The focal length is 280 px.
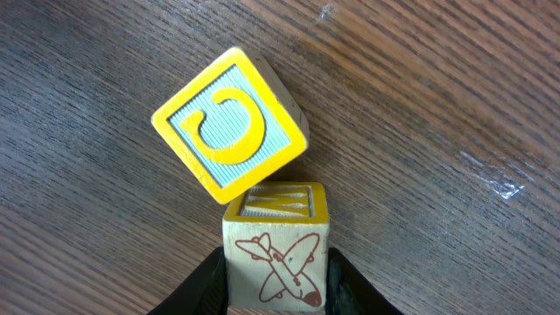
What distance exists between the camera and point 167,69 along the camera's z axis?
9.6 centimetres

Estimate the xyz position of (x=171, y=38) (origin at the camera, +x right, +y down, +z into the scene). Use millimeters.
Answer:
(-35, -39, 93)

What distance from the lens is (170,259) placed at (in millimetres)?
121

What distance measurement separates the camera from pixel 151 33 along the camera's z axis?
9.3 cm

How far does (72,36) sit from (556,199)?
175 millimetres

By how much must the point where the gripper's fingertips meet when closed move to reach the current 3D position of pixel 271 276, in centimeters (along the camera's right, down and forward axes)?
(-0.1, 0.0, -1.3)

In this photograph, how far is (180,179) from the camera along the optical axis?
109 millimetres

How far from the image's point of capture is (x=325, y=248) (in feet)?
0.256

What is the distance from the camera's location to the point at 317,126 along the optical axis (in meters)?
0.097

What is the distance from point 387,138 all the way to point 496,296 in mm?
80

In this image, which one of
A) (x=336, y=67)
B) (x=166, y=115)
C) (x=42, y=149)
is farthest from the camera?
(x=42, y=149)

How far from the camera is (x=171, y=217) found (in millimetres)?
114

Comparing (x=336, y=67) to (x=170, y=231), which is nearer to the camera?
(x=336, y=67)

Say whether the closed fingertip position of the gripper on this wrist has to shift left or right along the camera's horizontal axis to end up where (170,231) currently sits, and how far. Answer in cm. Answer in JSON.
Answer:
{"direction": "left", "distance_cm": 4.4}

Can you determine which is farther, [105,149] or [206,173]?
[105,149]

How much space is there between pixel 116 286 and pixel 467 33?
0.554ft

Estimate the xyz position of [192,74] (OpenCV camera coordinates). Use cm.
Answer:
(-2.9, -2.8, 9.6)

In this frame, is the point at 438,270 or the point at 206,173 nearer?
the point at 206,173

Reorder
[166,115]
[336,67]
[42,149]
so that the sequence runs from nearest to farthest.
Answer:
[166,115] < [336,67] < [42,149]

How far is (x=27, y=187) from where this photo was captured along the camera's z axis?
117 millimetres

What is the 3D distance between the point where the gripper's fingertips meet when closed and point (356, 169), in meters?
0.042

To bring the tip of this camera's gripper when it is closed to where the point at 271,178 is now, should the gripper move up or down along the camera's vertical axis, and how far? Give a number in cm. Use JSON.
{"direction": "up", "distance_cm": 2.7}

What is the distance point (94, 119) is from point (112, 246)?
5.6cm

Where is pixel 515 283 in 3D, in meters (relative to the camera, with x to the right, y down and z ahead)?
(0.092, 0.049, 0.108)

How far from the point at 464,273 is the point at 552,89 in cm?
7.1

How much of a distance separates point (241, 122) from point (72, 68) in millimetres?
75

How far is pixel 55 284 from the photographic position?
13.3 centimetres
